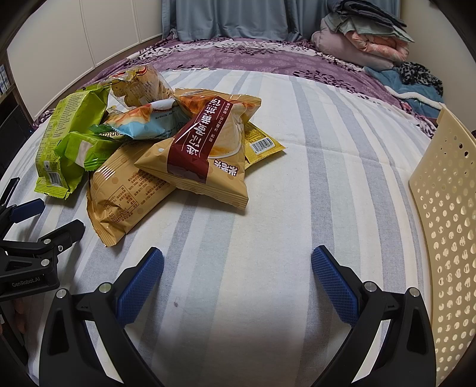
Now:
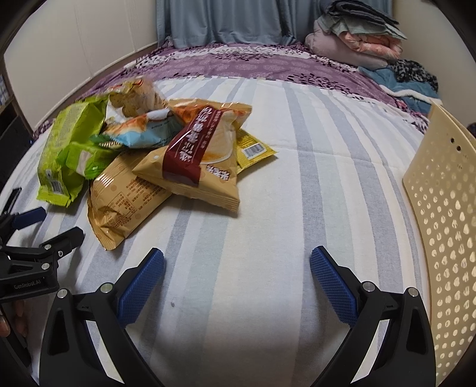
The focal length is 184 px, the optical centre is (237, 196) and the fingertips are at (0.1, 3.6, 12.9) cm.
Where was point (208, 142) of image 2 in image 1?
[216, 136]
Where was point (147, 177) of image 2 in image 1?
[150, 170]
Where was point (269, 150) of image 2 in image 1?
[278, 145]
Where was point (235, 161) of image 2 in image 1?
[243, 155]
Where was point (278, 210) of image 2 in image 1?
[286, 208]
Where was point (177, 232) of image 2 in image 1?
[181, 228]
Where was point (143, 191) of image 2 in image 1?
[146, 185]
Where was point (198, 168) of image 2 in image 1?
[206, 162]
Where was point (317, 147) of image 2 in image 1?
[325, 144]
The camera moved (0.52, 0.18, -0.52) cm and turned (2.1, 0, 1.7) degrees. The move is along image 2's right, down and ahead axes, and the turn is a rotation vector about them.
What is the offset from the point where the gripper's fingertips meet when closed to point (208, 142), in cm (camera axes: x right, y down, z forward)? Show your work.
In image 1: (216, 136)
Lens distortion: small
Without the rotation = (216, 136) rotated by (-2.1, 0, -1.7) degrees = (215, 144)
Shift in x = 215 - 208 = 7 px, too small to triangulate
Estimated depth: about 12.6 cm
Right of the camera: about -2.1 cm
Down from the camera: about -3.8 cm
Offset = (right, down, depth) - fingertips = (-2.1, -3.8, 12.6) - (0.1, 3.6, 12.9) = (-2.2, -7.4, -0.3) cm
Between the fingers? no
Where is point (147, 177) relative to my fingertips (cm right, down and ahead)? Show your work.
In image 1: (150, 170)
Lens distortion: small
Without the rotation = (150, 170) rotated by (-2.1, 0, -1.7) degrees = (150, 179)
Shift in x = 150 - 147 = 3 px, too small to triangulate
Estimated depth: about 12.3 cm
Right of the camera: about -6.6 cm
Down from the camera: about -1.4 cm
Offset = (right, down, depth) - fingertips = (-6.6, -1.4, 12.3) - (0.1, 3.6, 12.9) = (-6.7, -5.0, -0.6) cm
Between the fingers? no
